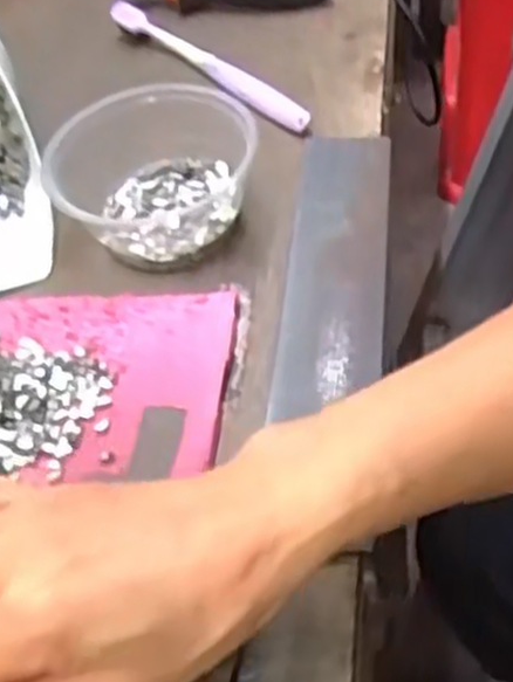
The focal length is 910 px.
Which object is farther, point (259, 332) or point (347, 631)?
point (259, 332)

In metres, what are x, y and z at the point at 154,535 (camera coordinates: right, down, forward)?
(-0.032, 0.060, 0.295)

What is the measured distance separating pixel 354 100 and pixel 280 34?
9.4cm

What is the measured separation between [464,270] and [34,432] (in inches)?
28.14

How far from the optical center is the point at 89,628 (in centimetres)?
27.6

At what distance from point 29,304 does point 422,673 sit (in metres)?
0.694

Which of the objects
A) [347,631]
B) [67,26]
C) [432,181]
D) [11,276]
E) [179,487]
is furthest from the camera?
[432,181]

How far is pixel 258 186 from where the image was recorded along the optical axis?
1.637 feet

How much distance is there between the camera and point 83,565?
11.18 inches

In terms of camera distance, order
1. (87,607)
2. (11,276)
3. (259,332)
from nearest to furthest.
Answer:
(87,607) < (259,332) < (11,276)

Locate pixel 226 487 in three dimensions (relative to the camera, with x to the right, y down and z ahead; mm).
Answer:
(-9, 48, 307)

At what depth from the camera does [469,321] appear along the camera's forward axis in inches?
43.54

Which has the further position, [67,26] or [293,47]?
[67,26]

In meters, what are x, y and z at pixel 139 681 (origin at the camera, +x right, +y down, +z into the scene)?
(-0.034, 0.101, 0.287)

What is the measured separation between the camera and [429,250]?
1.452 meters

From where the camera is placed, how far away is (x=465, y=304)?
1.081 m

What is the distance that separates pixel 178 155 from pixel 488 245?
582mm

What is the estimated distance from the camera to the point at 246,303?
1.479ft

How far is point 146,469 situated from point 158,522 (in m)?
0.094

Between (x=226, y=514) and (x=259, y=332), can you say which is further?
(x=259, y=332)

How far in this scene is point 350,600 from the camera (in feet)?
1.154

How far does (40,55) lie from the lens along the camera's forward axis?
645 millimetres

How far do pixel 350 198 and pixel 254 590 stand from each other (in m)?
0.246
